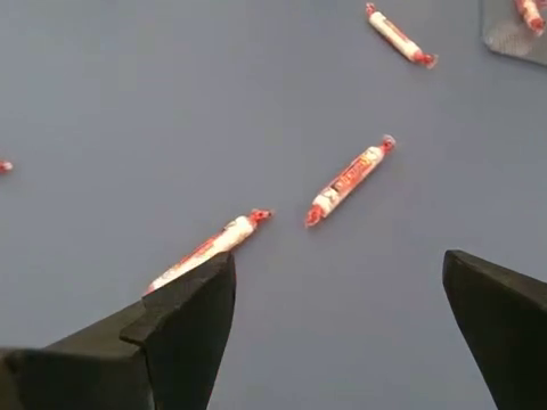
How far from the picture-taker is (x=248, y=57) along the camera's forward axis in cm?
30.9

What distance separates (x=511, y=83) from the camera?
0.304m

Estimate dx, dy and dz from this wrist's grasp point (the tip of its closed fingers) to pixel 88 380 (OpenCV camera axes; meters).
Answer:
(-0.043, 0.002, -0.059)

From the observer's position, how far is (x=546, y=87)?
0.302m

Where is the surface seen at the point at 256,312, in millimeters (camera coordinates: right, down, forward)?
(-8, 58, 199)

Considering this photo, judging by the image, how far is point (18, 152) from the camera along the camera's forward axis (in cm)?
25.2

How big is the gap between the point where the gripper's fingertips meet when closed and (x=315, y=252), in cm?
11.0

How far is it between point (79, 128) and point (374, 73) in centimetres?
22.8

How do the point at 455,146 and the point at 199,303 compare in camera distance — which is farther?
the point at 455,146

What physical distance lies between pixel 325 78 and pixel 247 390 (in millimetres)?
234

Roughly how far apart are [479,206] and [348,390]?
0.485 ft

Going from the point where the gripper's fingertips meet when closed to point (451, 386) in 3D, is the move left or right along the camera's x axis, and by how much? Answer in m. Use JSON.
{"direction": "right", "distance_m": 0.072}

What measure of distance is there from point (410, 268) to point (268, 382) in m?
0.103

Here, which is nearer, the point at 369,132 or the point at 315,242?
the point at 315,242

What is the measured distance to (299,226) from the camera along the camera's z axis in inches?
8.94

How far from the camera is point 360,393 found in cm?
17.8

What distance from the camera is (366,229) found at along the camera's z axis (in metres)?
0.227

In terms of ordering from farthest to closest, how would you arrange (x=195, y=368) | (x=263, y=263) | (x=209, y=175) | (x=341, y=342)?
1. (x=209, y=175)
2. (x=263, y=263)
3. (x=341, y=342)
4. (x=195, y=368)

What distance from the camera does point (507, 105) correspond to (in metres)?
0.289

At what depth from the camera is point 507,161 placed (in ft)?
0.849

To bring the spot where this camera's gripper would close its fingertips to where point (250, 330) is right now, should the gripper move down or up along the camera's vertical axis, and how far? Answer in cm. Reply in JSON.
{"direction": "down", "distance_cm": 4.6}

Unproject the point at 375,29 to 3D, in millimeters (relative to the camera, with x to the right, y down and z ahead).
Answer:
(95, -164, 336)

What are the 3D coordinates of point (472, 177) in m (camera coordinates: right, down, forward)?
(0.141, -0.020, 0.250)

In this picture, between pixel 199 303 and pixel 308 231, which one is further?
pixel 308 231

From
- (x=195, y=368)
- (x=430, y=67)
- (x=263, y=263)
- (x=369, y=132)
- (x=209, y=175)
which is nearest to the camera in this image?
(x=195, y=368)

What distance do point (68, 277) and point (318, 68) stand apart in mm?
233

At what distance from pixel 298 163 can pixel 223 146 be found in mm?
53
